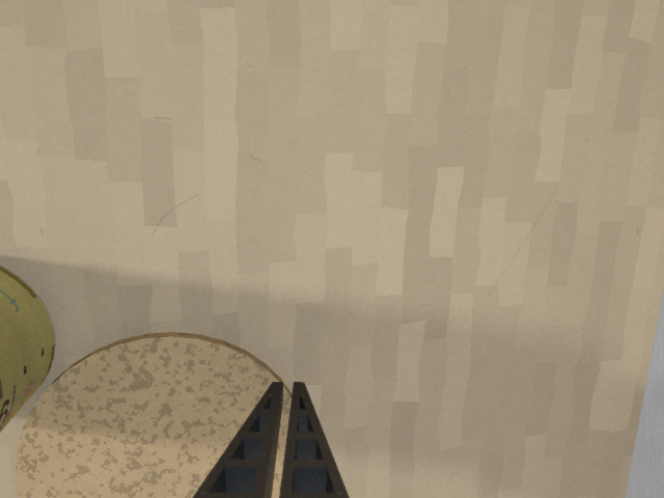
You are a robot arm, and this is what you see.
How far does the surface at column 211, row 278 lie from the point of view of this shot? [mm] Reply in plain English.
Depth: 154 millimetres.

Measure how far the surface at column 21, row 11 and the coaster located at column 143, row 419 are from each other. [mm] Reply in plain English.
Estimated: 127 millimetres.

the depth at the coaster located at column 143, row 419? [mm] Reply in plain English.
The camera is 156 millimetres from the coaster located at column 143, row 419.

